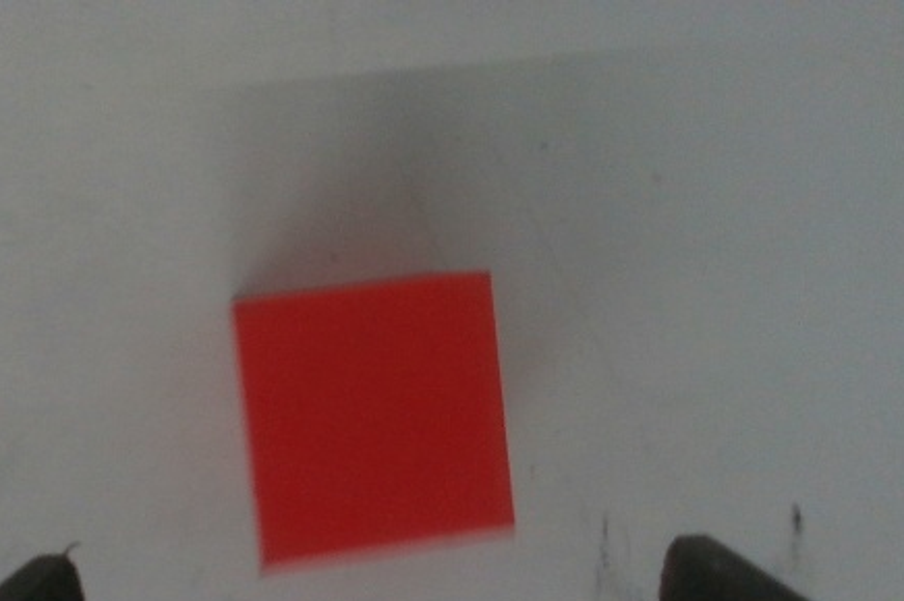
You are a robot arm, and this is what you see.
1. Is the red cube's width bigger than 3 inches? (Y/N)
N
2. what is distance of the red cube to the camera
7.0 inches
